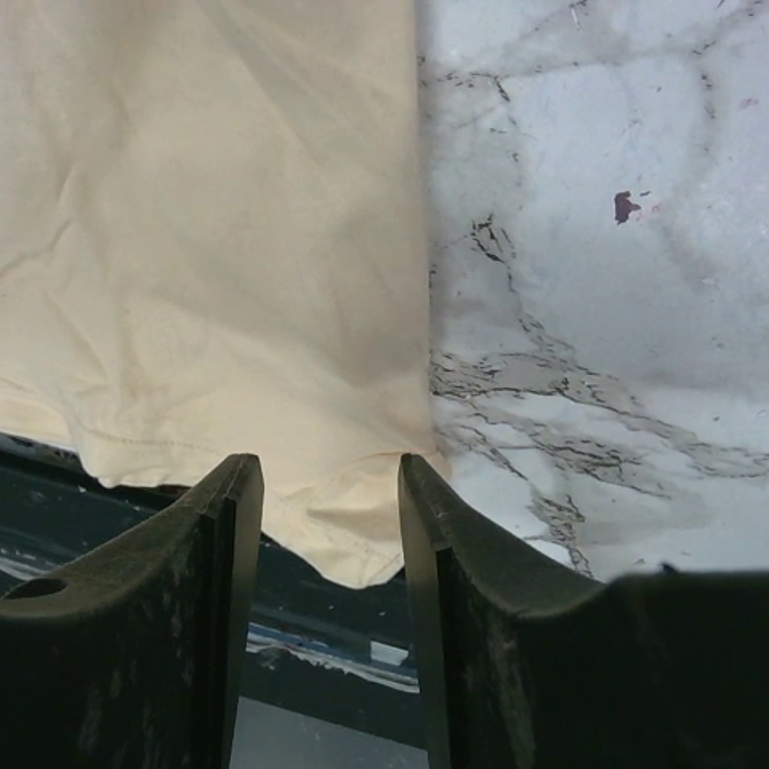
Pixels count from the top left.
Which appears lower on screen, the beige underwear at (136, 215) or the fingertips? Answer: the fingertips
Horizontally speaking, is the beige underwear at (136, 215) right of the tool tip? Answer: no
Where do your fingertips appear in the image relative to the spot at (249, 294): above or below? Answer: below
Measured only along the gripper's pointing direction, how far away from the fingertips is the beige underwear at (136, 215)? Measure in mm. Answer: about 69 mm
